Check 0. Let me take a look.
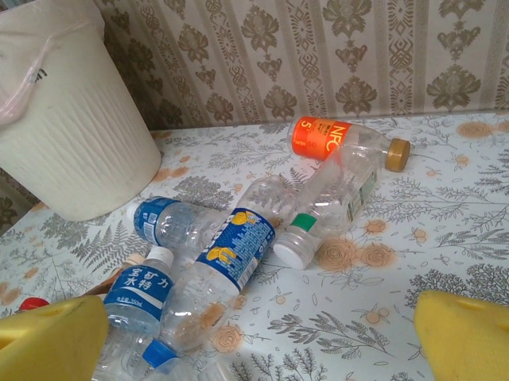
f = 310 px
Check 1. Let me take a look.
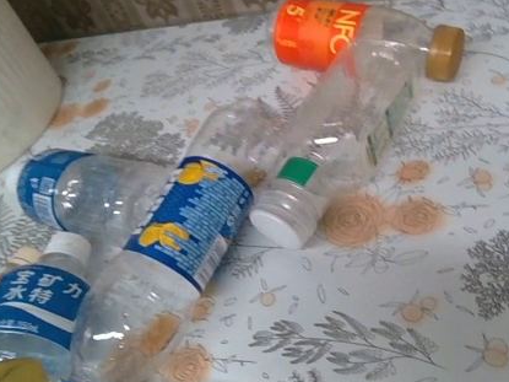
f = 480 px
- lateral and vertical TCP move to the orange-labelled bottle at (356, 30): right 6.0 cm / up 3.1 cm
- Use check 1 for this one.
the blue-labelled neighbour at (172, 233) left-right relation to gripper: left
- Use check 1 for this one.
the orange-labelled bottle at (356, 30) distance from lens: 37.0 cm
